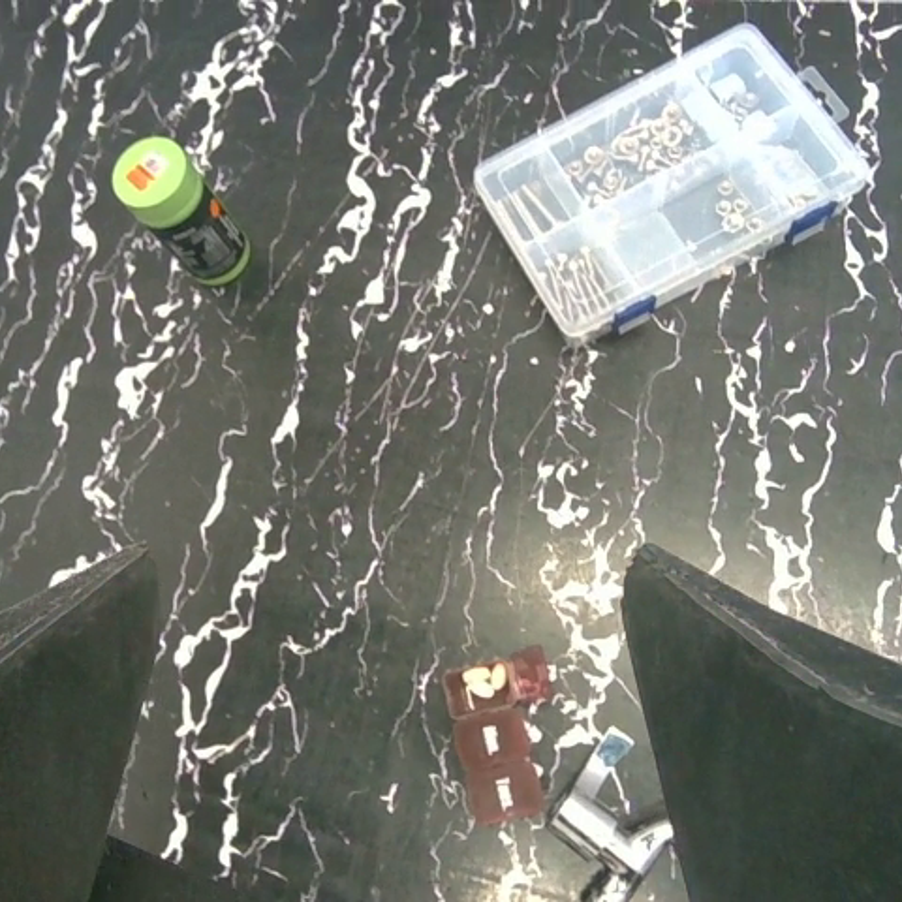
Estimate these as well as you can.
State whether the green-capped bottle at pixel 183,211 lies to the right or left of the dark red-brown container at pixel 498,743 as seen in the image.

left

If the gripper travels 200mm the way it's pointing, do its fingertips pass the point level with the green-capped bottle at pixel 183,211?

no

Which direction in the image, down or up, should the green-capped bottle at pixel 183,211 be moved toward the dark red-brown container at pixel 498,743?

down

